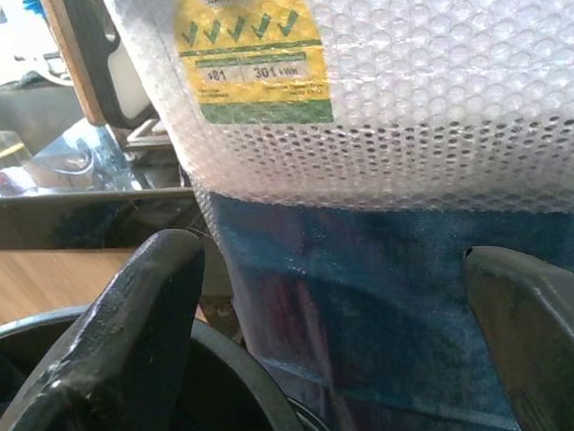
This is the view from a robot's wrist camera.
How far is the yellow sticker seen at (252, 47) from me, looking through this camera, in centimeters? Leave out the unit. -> 20.3
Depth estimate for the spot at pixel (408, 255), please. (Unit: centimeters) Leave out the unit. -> 27.7
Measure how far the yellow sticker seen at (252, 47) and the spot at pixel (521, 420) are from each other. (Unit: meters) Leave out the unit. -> 0.187
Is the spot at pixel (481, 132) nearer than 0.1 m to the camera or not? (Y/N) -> N
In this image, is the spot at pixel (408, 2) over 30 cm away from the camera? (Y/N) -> N
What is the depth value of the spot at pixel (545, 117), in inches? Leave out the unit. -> 7.4
